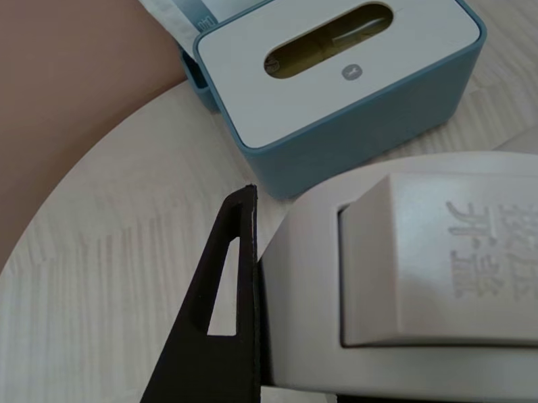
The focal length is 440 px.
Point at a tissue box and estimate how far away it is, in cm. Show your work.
Pixel: (338, 64)
Edge pixels: (227, 123), (467, 6)
Span in the image = √((467 - 227)² + (123 - 6)²) = 267 px
Physical span ≈ 17.4 cm
Distance = focal length · physical span / span in the image = 440 · 17.4 / 267 = 28.7 cm
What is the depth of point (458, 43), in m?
0.278
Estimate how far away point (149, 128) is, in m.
0.428
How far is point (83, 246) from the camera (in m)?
0.393
